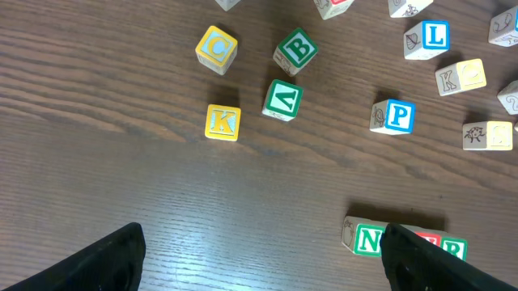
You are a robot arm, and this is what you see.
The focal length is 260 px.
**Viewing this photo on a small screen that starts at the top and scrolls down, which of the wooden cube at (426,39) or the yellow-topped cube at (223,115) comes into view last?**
the yellow-topped cube

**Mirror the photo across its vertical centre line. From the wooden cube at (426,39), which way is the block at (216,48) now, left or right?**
right

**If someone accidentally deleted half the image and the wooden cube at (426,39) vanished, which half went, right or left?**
right

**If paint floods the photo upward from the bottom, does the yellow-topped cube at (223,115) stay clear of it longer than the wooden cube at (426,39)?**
no

